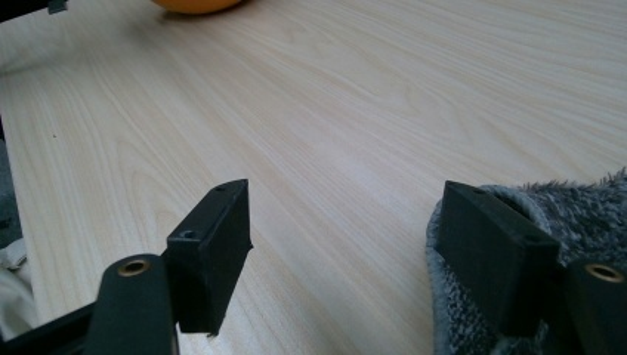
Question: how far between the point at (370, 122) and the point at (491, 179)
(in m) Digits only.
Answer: 0.080

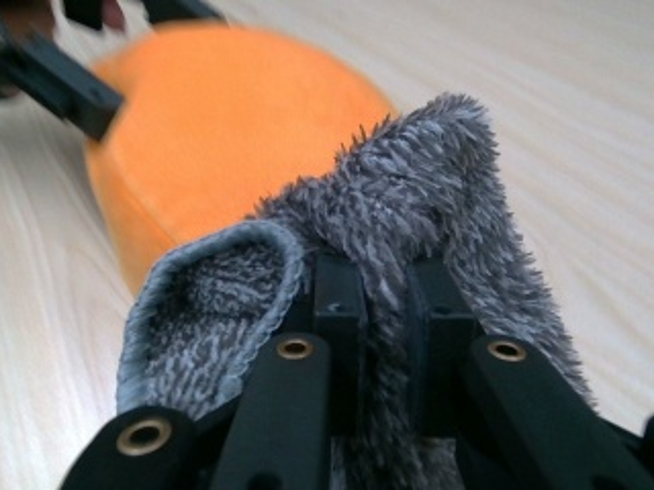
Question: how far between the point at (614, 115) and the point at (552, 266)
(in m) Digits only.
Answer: 0.146

